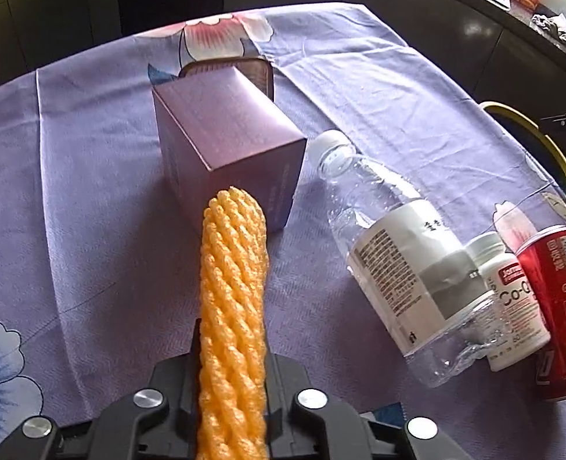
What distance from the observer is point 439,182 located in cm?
29.0

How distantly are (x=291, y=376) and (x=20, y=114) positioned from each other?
31.7 centimetres

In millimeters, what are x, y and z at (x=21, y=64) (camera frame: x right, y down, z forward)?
(-1164, -795, 1193)

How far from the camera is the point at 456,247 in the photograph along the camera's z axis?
177mm

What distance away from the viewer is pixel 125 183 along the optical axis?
0.233 m

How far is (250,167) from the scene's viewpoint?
0.536 ft

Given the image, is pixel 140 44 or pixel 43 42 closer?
pixel 140 44

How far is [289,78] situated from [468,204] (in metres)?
0.207

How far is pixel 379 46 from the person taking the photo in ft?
1.370

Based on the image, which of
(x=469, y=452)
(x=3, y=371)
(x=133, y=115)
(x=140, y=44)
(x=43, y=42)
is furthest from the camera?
(x=43, y=42)

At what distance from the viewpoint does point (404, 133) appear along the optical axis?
32.0 centimetres

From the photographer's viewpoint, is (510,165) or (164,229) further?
(510,165)

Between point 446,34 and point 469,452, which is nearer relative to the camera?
point 469,452

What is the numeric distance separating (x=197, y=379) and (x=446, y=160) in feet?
1.011

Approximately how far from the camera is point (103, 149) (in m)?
0.248

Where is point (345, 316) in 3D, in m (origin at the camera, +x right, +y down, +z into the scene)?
(0.038, 0.050, 0.205)

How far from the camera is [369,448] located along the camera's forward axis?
5.9 centimetres

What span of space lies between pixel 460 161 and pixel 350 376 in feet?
0.784

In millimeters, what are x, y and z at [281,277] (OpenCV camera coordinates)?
(-1, 28, 212)

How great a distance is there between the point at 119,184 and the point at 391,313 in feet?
0.639

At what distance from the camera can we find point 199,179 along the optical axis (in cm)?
16.4

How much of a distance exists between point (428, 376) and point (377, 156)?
18.5 cm

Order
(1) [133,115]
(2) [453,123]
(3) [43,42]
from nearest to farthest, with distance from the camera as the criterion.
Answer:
1. (1) [133,115]
2. (2) [453,123]
3. (3) [43,42]
